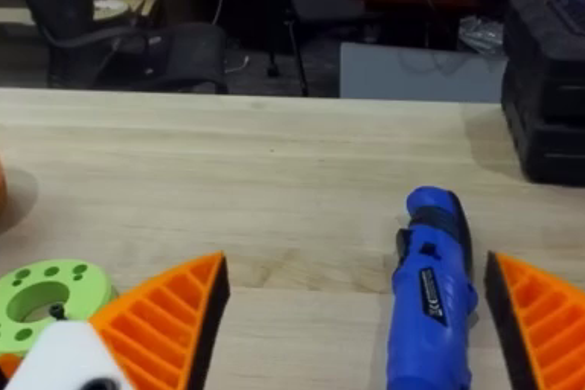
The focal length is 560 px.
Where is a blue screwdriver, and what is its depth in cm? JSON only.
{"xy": [428, 374], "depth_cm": 30.0}
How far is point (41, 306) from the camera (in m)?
0.388
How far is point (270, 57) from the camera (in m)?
2.829
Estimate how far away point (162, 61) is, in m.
1.789
